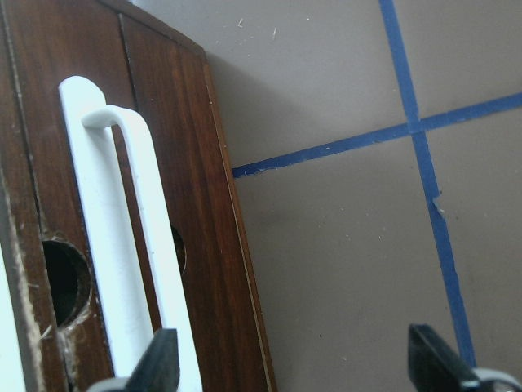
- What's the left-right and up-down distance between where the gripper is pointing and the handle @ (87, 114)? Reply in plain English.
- You'd go 10.3 cm to the left and 9.7 cm up.
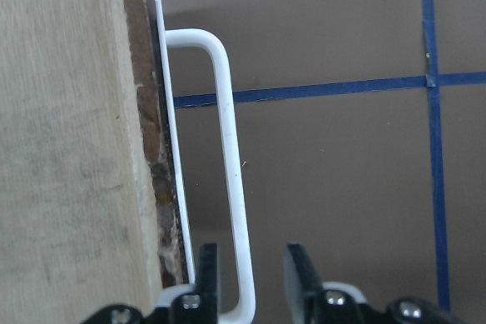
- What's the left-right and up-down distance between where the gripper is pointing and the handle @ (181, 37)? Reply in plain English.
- You'd go 3.6 cm to the left and 10.3 cm up.
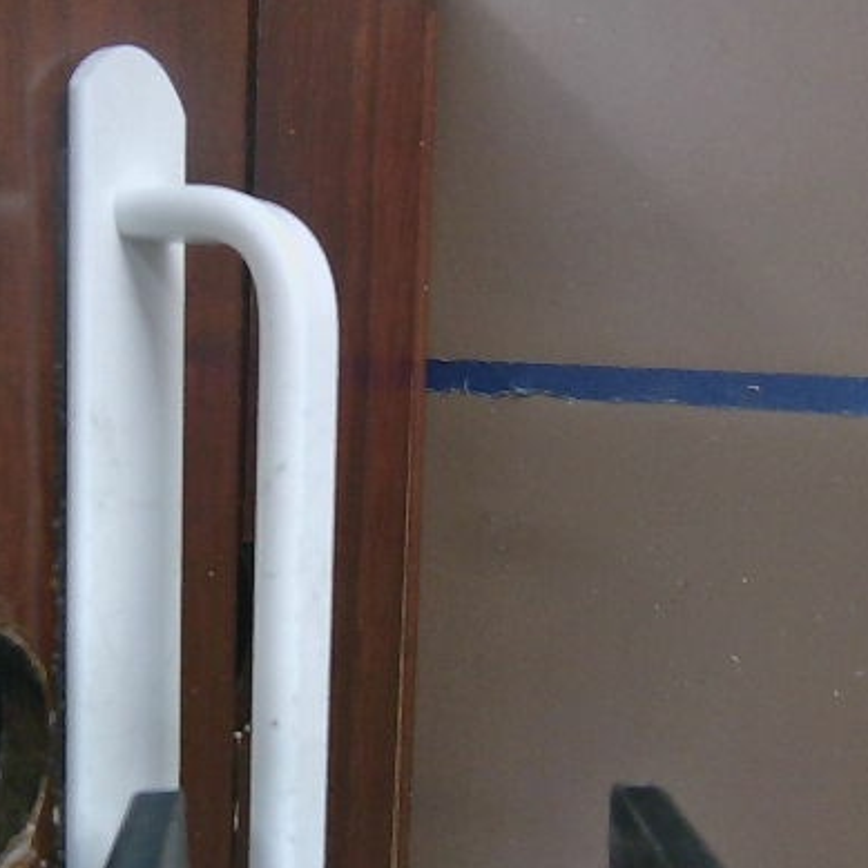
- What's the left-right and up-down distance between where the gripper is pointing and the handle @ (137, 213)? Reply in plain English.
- You'd go 3.9 cm to the left and 9.6 cm up.
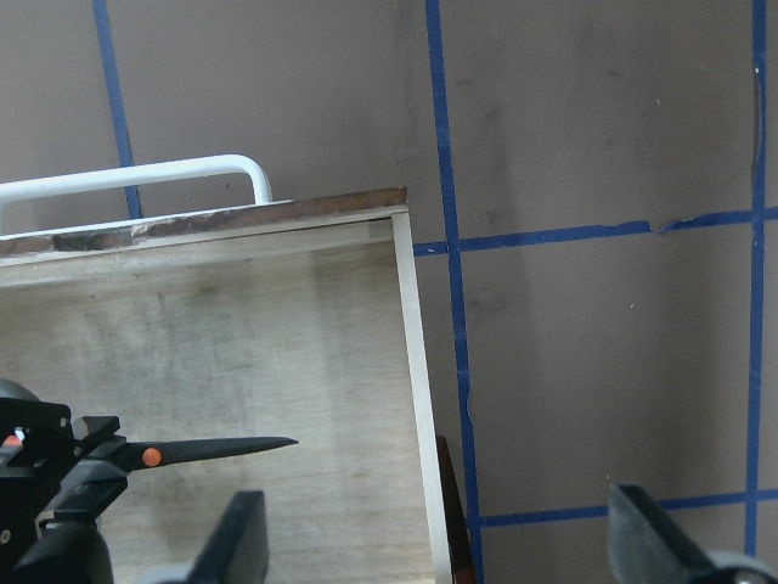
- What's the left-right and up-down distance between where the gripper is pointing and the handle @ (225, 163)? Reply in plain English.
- You'd go 10.5 cm to the left and 11.5 cm up.
